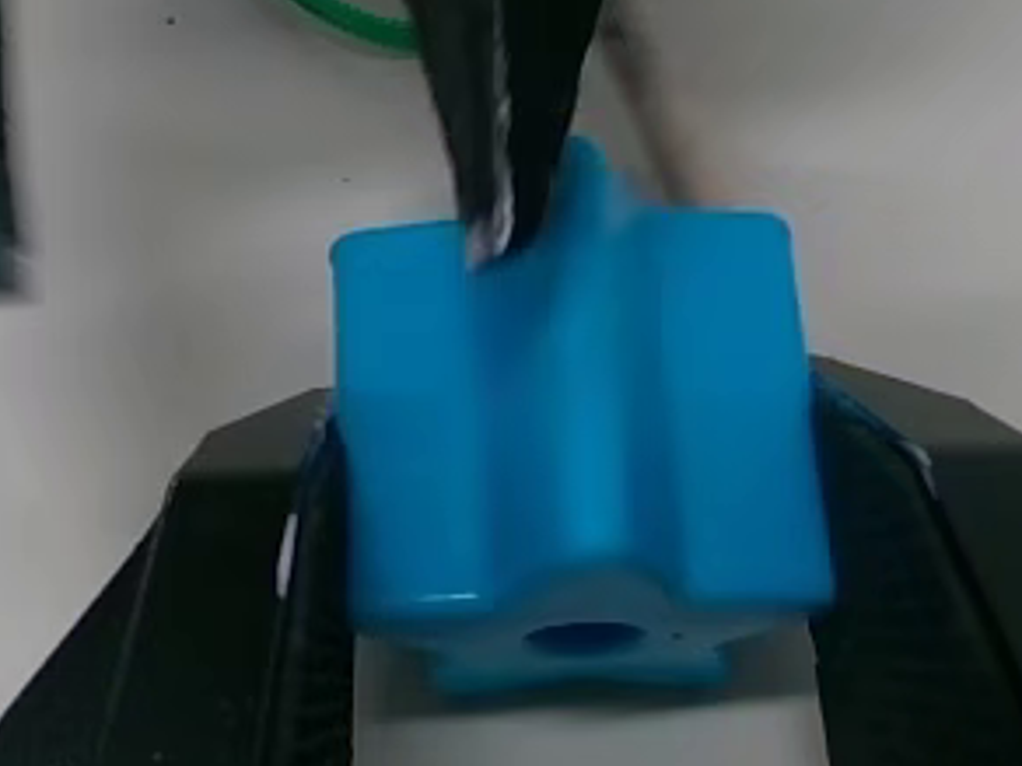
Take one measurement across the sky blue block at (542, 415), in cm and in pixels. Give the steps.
Physical size ≈ 2.9 cm
Endpoints: (341, 433), (811, 392)
Size in the image = √((811 − 341)² + (433 − 392)²) = 472 px
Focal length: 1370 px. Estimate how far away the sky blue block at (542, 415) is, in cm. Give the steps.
Depth = focal length × physical size ÷ size in the image = 1370 × 2.9 ÷ 472 = 8.4 cm
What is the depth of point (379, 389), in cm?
8.5
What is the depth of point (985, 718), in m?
0.063
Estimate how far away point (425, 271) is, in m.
0.088
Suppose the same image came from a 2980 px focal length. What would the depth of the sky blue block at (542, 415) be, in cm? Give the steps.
Depth = focal length × physical size ÷ size in the image = 2980 × 2.9 ÷ 472 = 18.3 cm
